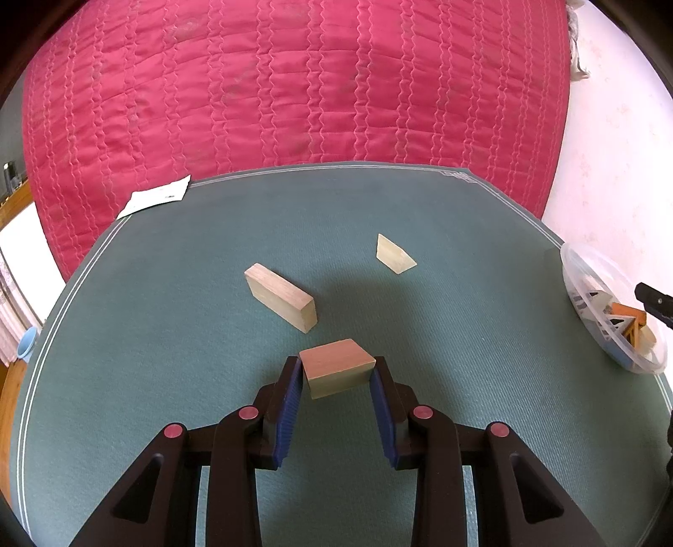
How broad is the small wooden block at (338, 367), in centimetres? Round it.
approximately 3 cm
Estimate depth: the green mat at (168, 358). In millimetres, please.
approximately 157 mm
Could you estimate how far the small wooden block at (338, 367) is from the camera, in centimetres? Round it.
approximately 11 cm
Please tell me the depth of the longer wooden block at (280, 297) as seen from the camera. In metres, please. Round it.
approximately 0.17 m
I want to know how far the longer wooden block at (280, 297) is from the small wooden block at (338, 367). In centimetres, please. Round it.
approximately 7 cm
